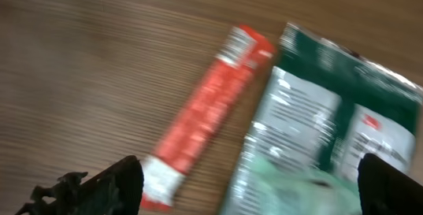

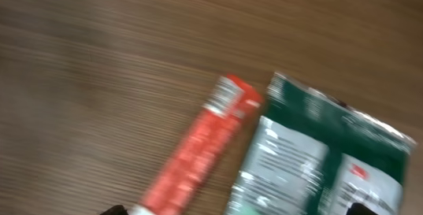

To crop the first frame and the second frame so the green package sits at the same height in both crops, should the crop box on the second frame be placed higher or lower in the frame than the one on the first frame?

Lower.

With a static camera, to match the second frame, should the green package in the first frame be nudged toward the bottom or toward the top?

Toward the bottom.

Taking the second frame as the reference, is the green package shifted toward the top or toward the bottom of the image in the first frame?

Toward the top.

